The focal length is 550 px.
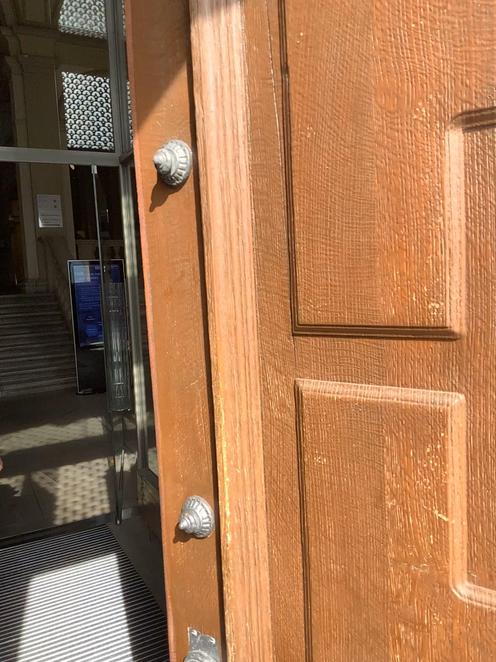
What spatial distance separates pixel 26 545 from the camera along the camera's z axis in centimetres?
325

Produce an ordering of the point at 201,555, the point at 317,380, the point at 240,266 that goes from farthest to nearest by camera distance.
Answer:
the point at 201,555
the point at 240,266
the point at 317,380

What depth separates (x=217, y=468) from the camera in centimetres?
78

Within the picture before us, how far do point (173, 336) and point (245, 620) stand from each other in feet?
1.39

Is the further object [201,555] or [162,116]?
[201,555]

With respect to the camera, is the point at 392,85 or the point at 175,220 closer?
the point at 392,85

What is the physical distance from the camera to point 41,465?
183 inches

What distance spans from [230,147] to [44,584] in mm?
2828

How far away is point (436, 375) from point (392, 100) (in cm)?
30

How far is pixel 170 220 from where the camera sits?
789 mm

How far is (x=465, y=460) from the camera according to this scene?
2.01 ft

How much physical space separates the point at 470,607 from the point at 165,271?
57 cm

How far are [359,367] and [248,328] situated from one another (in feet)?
0.53

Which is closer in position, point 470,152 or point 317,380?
point 470,152

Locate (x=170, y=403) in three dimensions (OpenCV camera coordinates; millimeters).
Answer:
(-116, 121, 835)

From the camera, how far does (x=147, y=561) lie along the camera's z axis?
299 centimetres

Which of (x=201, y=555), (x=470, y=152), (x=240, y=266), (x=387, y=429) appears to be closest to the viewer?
(x=470, y=152)

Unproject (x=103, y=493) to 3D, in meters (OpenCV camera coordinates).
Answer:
(-1.04, 1.23, 3.97)

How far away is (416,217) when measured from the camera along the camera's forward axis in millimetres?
593

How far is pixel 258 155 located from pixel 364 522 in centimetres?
48

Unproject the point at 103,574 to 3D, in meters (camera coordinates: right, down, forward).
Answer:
(-0.75, 1.31, 2.88)

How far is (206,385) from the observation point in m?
0.77

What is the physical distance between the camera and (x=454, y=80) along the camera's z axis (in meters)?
0.55
